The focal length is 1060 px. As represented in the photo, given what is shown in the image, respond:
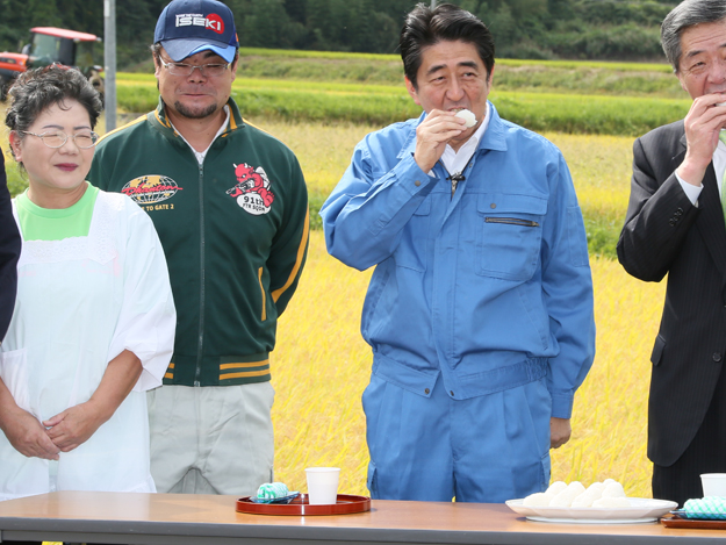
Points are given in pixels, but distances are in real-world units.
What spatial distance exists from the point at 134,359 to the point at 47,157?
0.69 m

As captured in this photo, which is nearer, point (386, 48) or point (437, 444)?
point (437, 444)

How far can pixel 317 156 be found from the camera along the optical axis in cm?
1984

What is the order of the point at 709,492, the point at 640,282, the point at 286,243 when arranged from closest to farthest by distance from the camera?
the point at 709,492 < the point at 286,243 < the point at 640,282

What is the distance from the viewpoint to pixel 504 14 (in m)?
39.5

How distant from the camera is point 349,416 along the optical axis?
21.8ft

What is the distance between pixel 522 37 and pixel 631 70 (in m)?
5.00

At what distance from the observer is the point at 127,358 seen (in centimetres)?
331

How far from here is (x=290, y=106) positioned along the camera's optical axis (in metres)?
28.6

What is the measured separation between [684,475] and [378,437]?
94 cm

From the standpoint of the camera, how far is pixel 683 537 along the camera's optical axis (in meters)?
2.20

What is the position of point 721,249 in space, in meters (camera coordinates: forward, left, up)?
(3.17, -1.08, 0.07)

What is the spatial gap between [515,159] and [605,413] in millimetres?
3728

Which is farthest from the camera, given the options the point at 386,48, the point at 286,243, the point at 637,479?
the point at 386,48

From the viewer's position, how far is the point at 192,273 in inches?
146

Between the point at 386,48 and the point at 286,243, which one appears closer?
the point at 286,243

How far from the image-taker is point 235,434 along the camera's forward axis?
3.76 meters

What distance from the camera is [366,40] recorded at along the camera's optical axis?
1682 inches

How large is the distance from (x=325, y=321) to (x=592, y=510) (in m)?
6.75

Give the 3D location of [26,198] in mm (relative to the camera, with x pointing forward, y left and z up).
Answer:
(3538, 1103, 244)

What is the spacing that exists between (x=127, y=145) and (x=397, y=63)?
35.0m

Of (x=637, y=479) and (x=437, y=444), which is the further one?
(x=637, y=479)

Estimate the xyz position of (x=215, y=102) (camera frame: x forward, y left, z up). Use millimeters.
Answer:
(3807, 525, 605)
